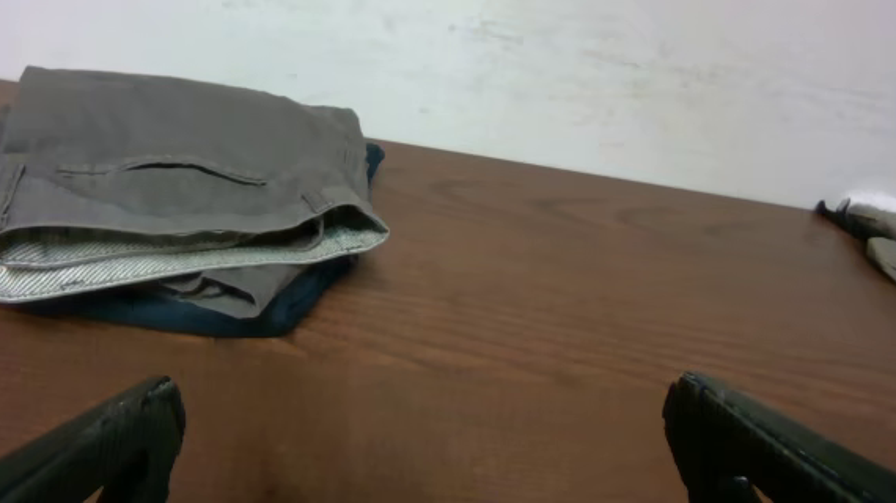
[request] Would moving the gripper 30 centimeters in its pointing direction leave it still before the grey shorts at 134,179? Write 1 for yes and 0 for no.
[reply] 0
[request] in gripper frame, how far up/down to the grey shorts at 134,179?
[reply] down by 4.3 centimeters
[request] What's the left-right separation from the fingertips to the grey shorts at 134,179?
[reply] left by 18.0 centimeters
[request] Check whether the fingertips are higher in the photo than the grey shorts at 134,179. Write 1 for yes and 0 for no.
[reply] 0
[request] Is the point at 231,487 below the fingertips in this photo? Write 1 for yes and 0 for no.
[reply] 1
